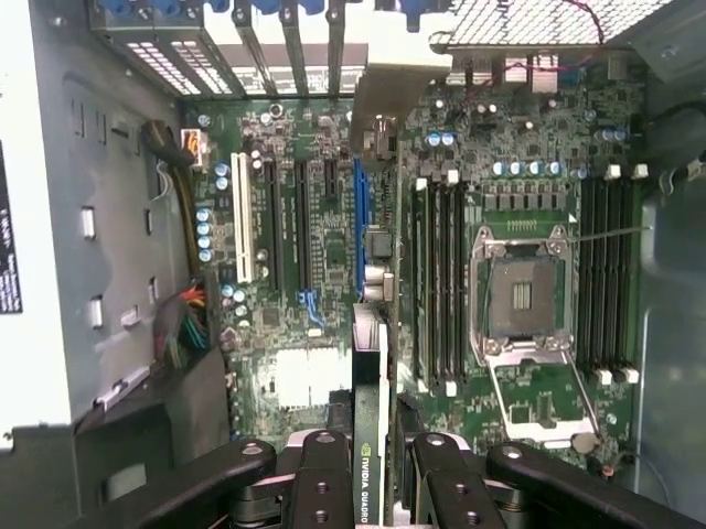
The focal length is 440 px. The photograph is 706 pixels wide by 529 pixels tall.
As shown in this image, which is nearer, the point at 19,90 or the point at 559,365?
the point at 19,90

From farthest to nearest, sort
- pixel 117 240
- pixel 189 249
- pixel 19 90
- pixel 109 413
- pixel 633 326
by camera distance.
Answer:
pixel 633 326, pixel 189 249, pixel 117 240, pixel 109 413, pixel 19 90

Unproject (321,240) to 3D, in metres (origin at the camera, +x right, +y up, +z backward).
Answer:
(-0.021, 0.020, -0.305)

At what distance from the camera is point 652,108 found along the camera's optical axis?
0.302 m

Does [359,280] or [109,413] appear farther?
[359,280]

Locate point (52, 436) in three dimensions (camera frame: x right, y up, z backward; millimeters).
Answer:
(-114, -64, -163)

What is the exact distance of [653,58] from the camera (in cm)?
25.2

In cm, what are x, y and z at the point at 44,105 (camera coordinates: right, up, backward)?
(-11.1, 5.9, -15.5)

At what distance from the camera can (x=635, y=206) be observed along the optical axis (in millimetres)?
314

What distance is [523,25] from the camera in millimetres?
235

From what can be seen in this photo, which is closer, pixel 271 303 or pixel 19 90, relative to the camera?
pixel 19 90

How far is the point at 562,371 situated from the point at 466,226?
134 mm

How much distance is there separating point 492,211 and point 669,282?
13.0 cm

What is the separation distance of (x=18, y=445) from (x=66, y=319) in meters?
0.051

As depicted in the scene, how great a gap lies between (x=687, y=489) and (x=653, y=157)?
0.743ft

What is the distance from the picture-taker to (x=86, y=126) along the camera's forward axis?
18.2 cm

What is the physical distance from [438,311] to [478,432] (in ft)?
0.329

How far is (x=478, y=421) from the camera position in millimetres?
327

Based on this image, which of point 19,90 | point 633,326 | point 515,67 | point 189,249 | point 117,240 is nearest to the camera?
point 19,90

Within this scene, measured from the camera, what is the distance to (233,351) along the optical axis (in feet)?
1.016

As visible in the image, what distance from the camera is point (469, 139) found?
0.304 meters

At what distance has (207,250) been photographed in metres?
0.294

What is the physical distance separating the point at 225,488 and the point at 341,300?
22.4cm
